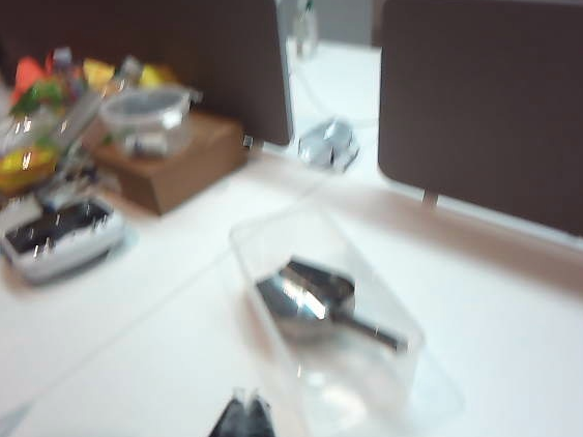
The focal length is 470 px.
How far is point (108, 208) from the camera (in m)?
0.79
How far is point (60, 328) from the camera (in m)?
0.65
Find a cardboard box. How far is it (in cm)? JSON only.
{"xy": [154, 182], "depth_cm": 80.1}
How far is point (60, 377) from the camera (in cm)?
58.5
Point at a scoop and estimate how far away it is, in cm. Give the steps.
Pixel: (309, 298)
Opposite edges: (324, 335), (346, 277)
Span in pixels = √((346 − 324)² + (335 − 277)²) = 62 px
Real span ≈ 8.1 cm
Depth = focal length × real span ÷ span in pixels = 470 × 8.1 ÷ 62 = 61.4 cm
